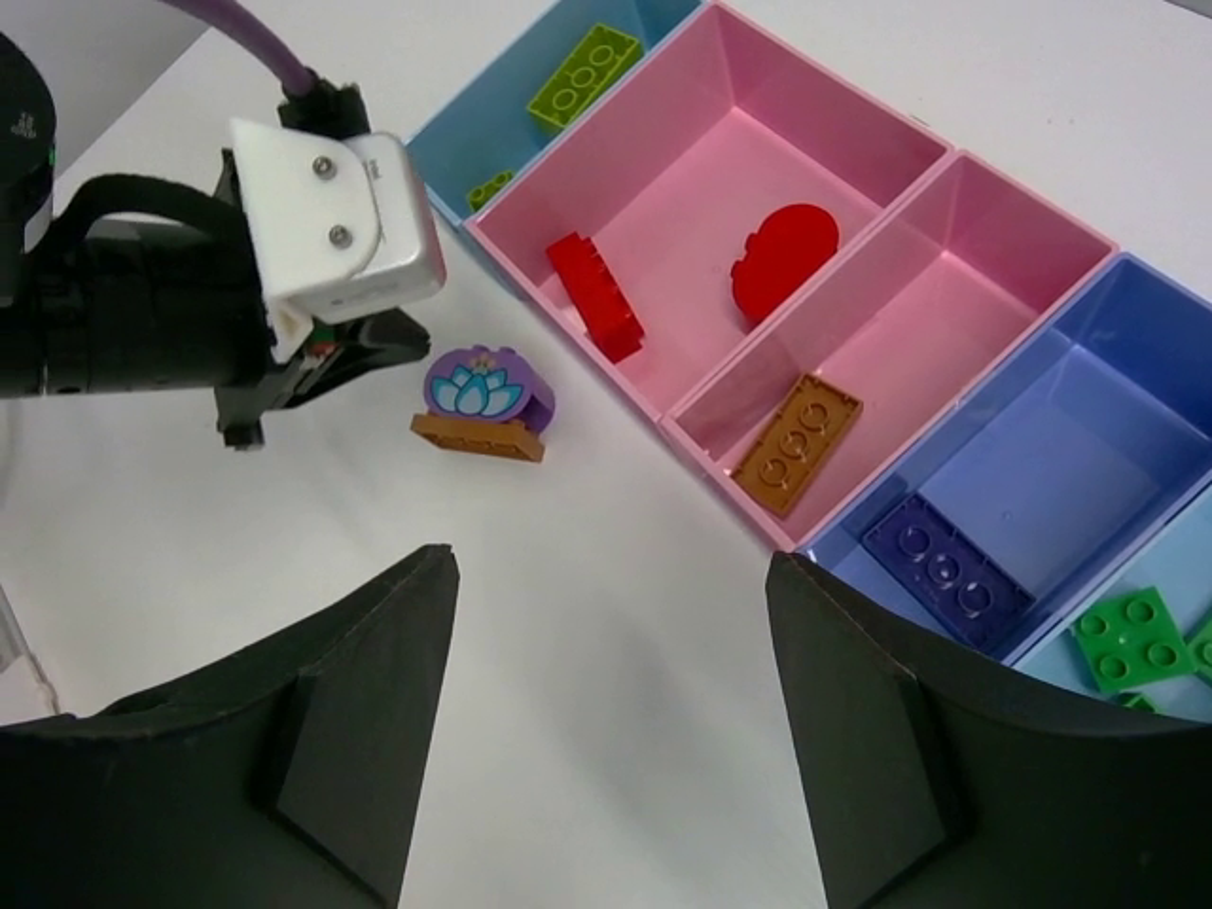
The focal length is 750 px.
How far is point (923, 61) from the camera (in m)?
0.40
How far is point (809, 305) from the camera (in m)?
0.31
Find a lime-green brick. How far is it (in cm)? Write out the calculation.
Position in the image: (608, 52)
Edge pixels: (538, 121), (625, 34)
Apparent size = sqrt((625 - 538)**2 + (121 - 34)**2) = 123 px
Real size ~ 6.6 cm
Depth = focal length * real size / apparent size = 750 * 6.6 / 123 = 40.2 cm
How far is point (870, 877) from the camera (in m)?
0.09
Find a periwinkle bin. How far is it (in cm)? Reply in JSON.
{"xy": [1074, 449], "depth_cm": 31.5}
